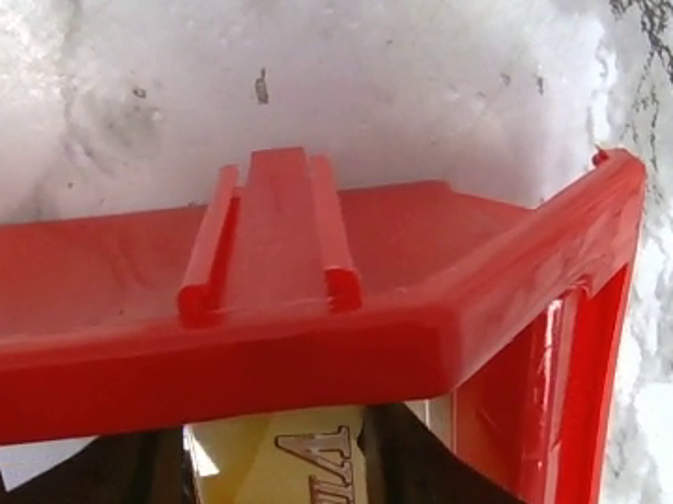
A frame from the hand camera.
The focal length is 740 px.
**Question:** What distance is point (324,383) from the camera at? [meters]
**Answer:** 0.078 meters.

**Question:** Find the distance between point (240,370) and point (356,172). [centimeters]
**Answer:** 7.5 centimeters.

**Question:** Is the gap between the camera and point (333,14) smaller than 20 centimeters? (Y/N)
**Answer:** Y.

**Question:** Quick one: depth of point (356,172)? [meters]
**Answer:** 0.145 meters.

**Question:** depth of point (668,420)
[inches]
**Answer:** 6.7 inches.

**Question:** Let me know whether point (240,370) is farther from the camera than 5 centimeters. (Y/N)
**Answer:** Y.

